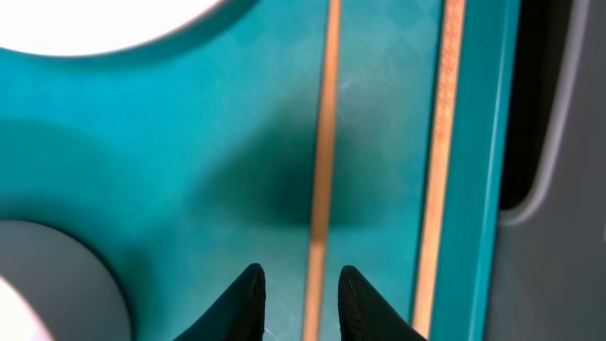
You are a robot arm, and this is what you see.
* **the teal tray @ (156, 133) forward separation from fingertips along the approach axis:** 5.4 cm
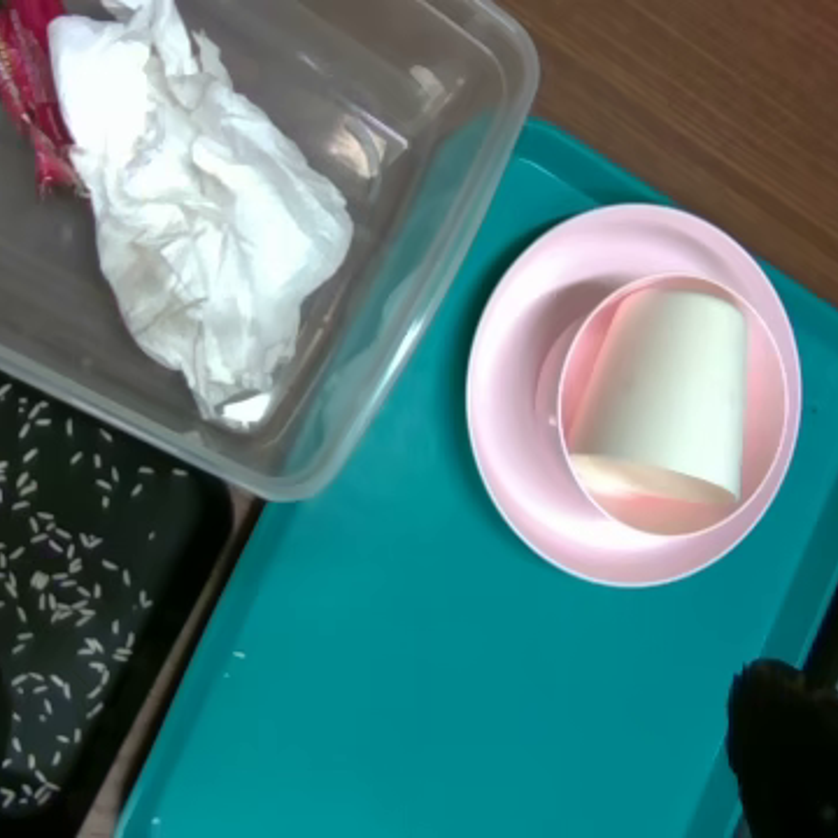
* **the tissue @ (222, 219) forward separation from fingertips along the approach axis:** 23.4 cm
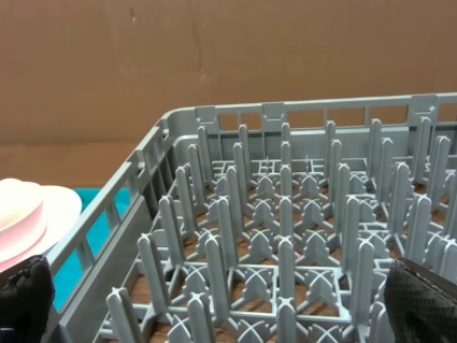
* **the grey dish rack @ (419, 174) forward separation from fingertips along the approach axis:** 30.4 cm
